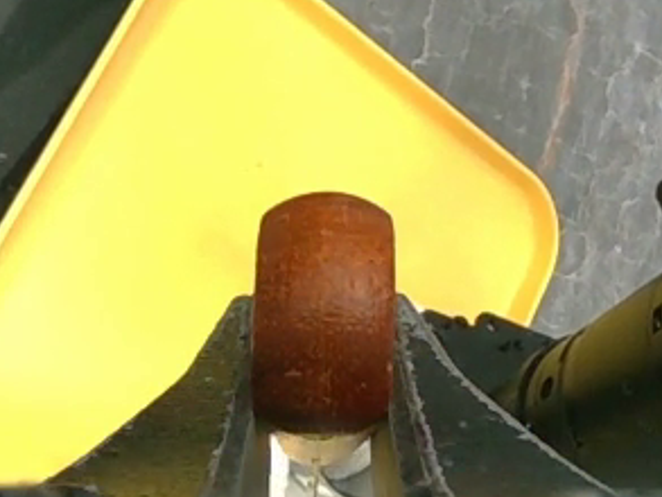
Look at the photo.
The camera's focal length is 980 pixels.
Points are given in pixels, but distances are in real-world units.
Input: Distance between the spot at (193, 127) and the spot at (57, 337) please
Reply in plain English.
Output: Close to 9 cm.
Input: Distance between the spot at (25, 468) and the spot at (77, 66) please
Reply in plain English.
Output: Close to 14 cm.
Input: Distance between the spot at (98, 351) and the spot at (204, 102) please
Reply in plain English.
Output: Close to 10 cm.
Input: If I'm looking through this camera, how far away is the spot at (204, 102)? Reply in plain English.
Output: Depth: 35 cm.
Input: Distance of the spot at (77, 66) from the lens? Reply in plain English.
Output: The depth is 33 cm.
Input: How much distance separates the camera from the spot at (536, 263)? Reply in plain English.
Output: 44 cm, roughly.
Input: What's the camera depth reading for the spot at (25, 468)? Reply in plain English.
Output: Its depth is about 33 cm.
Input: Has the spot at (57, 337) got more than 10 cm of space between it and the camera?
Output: yes
